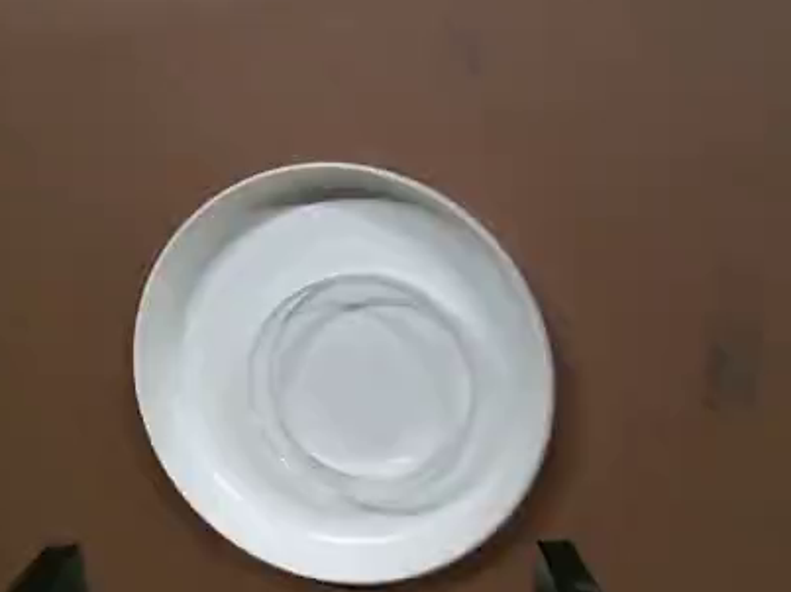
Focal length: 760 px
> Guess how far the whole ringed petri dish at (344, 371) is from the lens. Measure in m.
0.338m
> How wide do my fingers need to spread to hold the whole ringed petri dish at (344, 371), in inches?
4.1in
